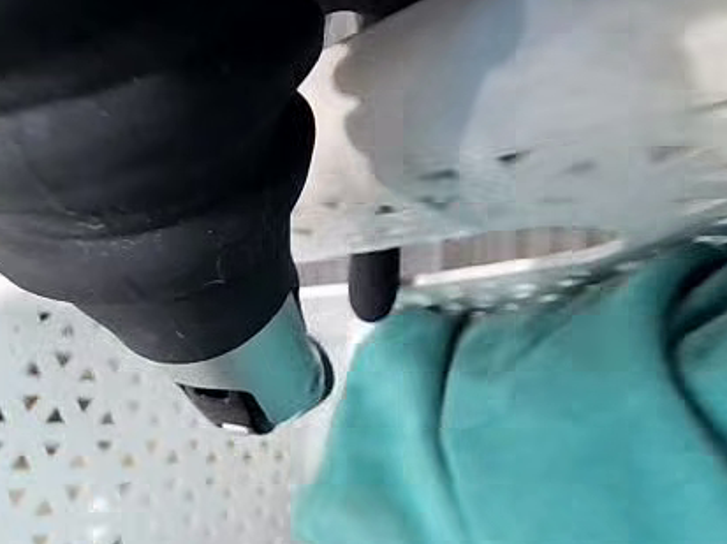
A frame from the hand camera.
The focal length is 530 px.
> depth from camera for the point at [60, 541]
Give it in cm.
18.9 cm.
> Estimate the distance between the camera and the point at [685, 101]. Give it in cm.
7.8 cm.
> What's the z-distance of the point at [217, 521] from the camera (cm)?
23.1 cm.
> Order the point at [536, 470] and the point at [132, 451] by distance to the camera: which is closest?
The point at [536, 470].
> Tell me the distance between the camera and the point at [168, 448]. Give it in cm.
21.5 cm.
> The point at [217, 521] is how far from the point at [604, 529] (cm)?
17.4 cm.
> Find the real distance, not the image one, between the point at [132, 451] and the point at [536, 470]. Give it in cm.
15.2 cm.
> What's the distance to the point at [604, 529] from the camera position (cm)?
10.5 cm.
